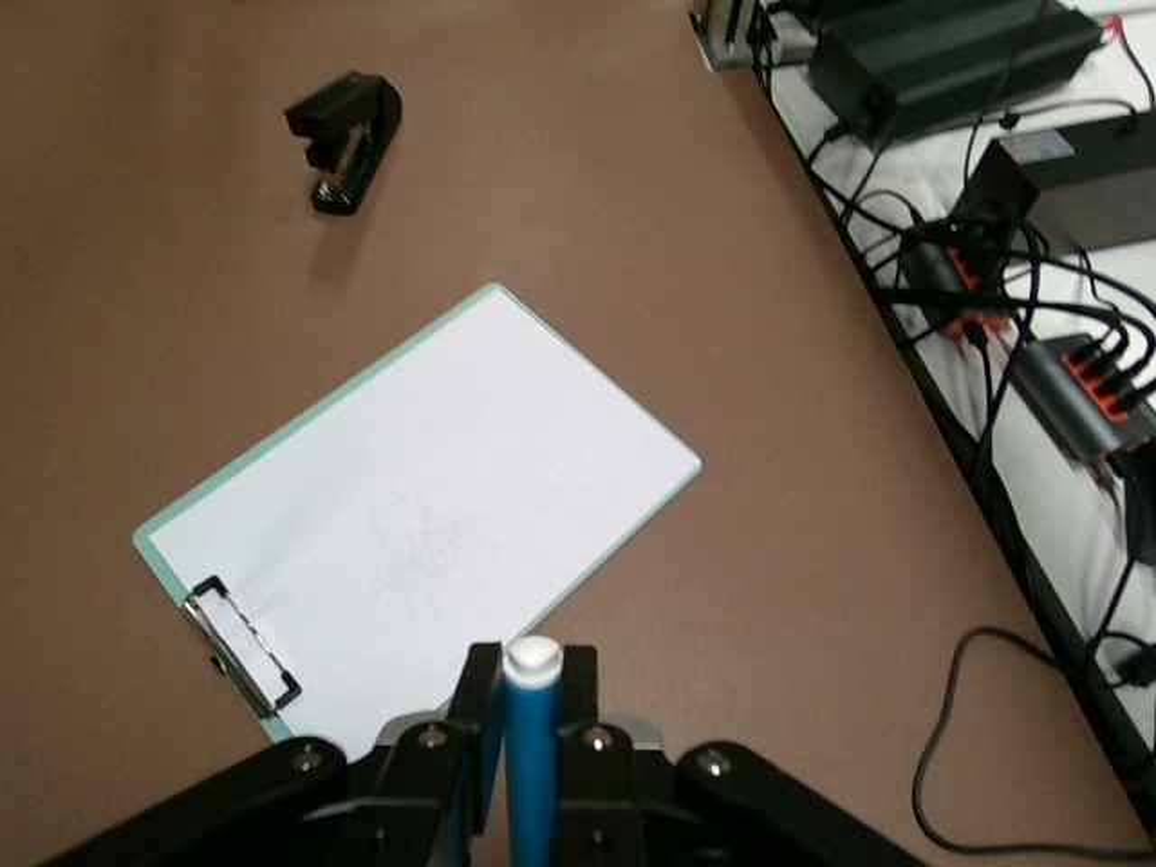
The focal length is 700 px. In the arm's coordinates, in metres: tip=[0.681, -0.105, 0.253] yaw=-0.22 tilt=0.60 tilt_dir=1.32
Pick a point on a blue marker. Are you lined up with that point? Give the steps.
Blue marker: pixel (531, 757)
Where the gripper would land, going straight down: (536, 691)
Error right in the picture ≈ -0.001 m
Error up in the picture ≈ -0.016 m
Picture right, in the arm's axes = (cos(yaw), sin(yaw)) = (cos(-0.22), sin(-0.22)) = (0.976, -0.218)
Picture up, in the arm's axes = (-sin(yaw), cos(yaw)) = (0.218, 0.976)
Move = error right · picture right + error up · picture up = -0.001 · (0.976, -0.218) + (-0.016) · (0.218, 0.976) = (-0.004, -0.015) m
Goal = tip + move = (0.681, -0.105) + (-0.004, -0.015) = (0.677, -0.120) m
Length of the move = √((-0.004)² + (-0.015)²) = 0.016 m
Lined up (within 0.02 m)? 0.016 < 0.02, so yes
